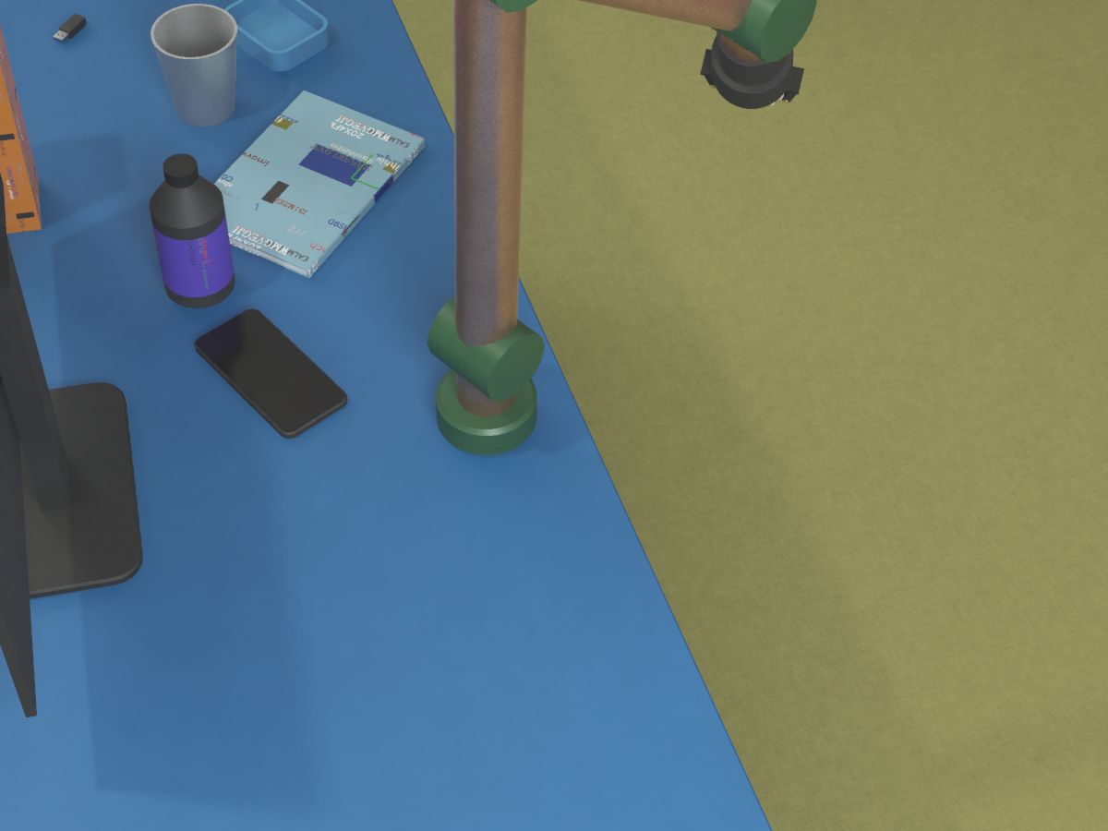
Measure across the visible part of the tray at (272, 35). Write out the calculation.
True size ≈ 9.3 cm
Endpoints: (237, 35), (328, 35)
Apparent size = 328 - 237 = 91 px
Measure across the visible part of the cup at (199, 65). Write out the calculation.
True size ≈ 7.2 cm
Endpoints: (161, 65), (235, 65)
Apparent size = 235 - 161 = 74 px
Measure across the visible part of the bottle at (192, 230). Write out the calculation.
True size ≈ 6.4 cm
Endpoints: (155, 237), (226, 224)
Apparent size = sqrt((226 - 155)^2 + (237 - 224)^2) = 72 px
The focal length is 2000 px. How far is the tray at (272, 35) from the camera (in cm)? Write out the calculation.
Depth = focal length * true size / apparent size = 2000 * 9.3 / 91 = 204.4 cm
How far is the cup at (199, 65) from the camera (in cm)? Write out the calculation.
Depth = focal length * true size / apparent size = 2000 * 7.2 / 74 = 194.6 cm
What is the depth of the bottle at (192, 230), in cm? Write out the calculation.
Depth = focal length * true size / apparent size = 2000 * 6.4 / 72 = 177.8 cm
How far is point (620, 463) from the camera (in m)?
2.879
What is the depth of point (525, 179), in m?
3.251
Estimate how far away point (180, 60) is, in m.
1.932
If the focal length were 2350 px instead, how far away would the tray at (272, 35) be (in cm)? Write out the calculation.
Depth = focal length * true size / apparent size = 2350 * 9.3 / 91 = 240.2 cm
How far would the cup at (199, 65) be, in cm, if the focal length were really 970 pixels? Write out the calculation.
Depth = focal length * true size / apparent size = 970 * 7.2 / 74 = 94.4 cm
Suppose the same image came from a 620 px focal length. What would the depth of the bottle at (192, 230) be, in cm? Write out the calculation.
Depth = focal length * true size / apparent size = 620 * 6.4 / 72 = 55.1 cm
